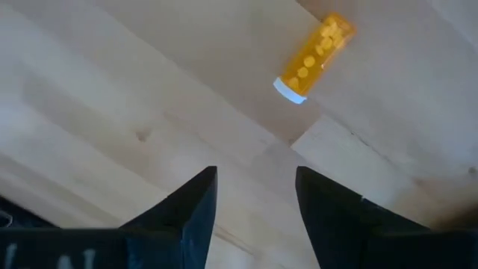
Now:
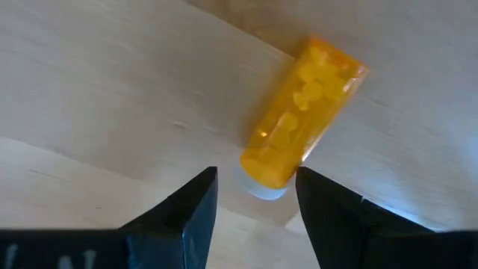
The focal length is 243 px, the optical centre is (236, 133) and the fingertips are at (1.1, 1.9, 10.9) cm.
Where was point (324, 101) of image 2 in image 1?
[332, 48]
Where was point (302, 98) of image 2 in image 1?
[320, 47]
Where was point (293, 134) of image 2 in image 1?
[311, 69]
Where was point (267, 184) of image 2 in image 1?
[292, 91]
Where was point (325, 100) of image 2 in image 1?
[333, 48]
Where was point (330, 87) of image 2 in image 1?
[336, 40]
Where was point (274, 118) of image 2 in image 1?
[302, 59]
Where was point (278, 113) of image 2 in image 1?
[304, 56]
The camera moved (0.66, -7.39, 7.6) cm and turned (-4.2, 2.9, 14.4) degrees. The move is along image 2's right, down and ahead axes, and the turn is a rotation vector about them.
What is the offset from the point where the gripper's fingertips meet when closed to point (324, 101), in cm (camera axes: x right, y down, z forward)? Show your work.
Same point in image 1: (332, 48)
Lens distortion: small
Corrected for the turn = (332, 48) rotated by (4.2, -2.9, -14.4) degrees = (294, 9)
Disparity in y = 9 - 101 = -92 px
Pixels from centre = 9 - 133 = -124 px
Depth = (focal length * move down - pixels from centre * move ahead) / disparity = (243 * (-7.39) - (-124) * 7.6) / (-92) = (-1795.77 - (-942.4)) / (-92) = -853.37 / (-92) = 9.3 cm
Right of the camera = (x - centre x) * depth / focal length = (324 - 236) * 9.3 / 243 = 3.4 cm
Down from the camera = (y - centre y) * depth / focal length = (101 - 133) * 9.3 / 243 = -1.2 cm
Offset = (right, down, depth) - fingertips = (3.4, -1.2, 9.3) - (1.1, 1.9, 10.9) = (2.3, -3.1, -1.6) cm
Between the fingers? no
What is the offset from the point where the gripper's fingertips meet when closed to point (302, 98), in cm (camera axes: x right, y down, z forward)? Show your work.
Same point in image 1: (320, 47)
Lens distortion: small
Corrected for the turn = (320, 47) rotated by (4.2, -2.9, -14.4) degrees = (282, 11)
Disparity in y = 11 - 98 = -87 px
Pixels from centre = 11 - 133 = -122 px
Depth = (focal length * move down - pixels from centre * move ahead) / disparity = (243 * (-7.39) - (-122) * 7.6) / (-87) = (-1795.77 - (-927.2)) / (-87) = -868.57 / (-87) = 10.0 cm
Right of the camera = (x - centre x) * depth / focal length = (302 - 236) * 10.0 / 243 = 2.7 cm
Down from the camera = (y - centre y) * depth / focal length = (98 - 133) * 10.0 / 243 = -1.4 cm
Offset = (right, down, depth) - fingertips = (2.7, -1.4, 10.0) - (1.1, 1.9, 10.9) = (1.6, -3.3, -0.9) cm
Between the fingers? no
